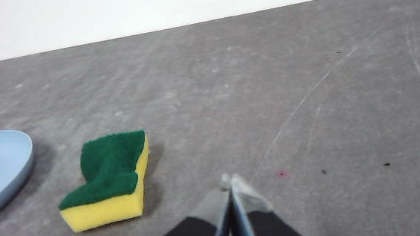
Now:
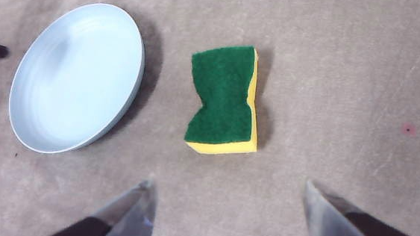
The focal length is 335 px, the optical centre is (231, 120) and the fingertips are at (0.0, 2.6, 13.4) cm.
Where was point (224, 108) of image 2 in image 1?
[109, 172]
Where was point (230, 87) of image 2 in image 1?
[118, 158]
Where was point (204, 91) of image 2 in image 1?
[91, 169]
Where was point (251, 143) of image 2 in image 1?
[135, 197]
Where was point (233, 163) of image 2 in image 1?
out of view
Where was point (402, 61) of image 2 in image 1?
[268, 134]
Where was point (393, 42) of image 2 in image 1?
[260, 125]
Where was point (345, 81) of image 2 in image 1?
[225, 153]
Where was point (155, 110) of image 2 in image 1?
[30, 209]
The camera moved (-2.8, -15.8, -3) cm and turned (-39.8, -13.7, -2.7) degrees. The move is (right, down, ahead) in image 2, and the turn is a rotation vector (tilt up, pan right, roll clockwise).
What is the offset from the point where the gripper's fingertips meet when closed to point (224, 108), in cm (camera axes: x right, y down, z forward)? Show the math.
Same point in image 1: (109, 172)
Lens distortion: small
Corrected for the turn = (109, 172) rotated by (39.8, 13.7, 2.7) degrees = (189, -83)
Shift in y = -83 − 108 = -191 px
Pixels from centre = -83 − 120 = -203 px
Depth = (focal length × move down − pixels from centre × move ahead) ÷ shift = (335 × (-15.8) − (-203) × (-3)) ÷ (-191) = (-5293 − 609) ÷ (-191) = -5902 ÷ (-191) = 30.9 cm
Right of the camera = (x − centre x) × depth ÷ focal length = (224 − 231) × 30.9 ÷ 335 = -0.6 cm
Down from the camera = (y − centre y) × depth ÷ focal length = (108 − 120) × 30.9 ÷ 335 = -1.1 cm
From the fingertips = (right, down, depth) − fingertips = (-0.6, -1.1, 30.9) − (0.0, 2.6, 13.4) = (-0.6, -3.7, 17.5) cm
Is that point where the fingertips would close? no
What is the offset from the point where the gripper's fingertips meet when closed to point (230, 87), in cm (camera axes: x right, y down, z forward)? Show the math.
Same point in image 1: (118, 158)
Lens distortion: small
Corrected for the turn = (118, 158) rotated by (39.8, 13.7, 2.7) degrees = (197, -101)
Shift in y = -101 − 87 = -188 px
Pixels from centre = -101 − 120 = -221 px
Depth = (focal length × move down − pixels from centre × move ahead) ÷ shift = (335 × (-15.8) − (-221) × (-3)) ÷ (-188) = (-5293 − 663) ÷ (-188) = -5956 ÷ (-188) = 31.7 cm
Right of the camera = (x − centre x) × depth ÷ focal length = (230 − 231) × 31.7 ÷ 335 = -0.1 cm
Down from the camera = (y − centre y) × depth ÷ focal length = (87 − 120) × 31.7 ÷ 335 = -3.1 cm
From the fingertips = (right, down, depth) − fingertips = (-0.1, -3.1, 31.7) − (0.0, 2.6, 13.4) = (-0.1, -5.7, 18.3) cm
Is that point where the fingertips would close? no
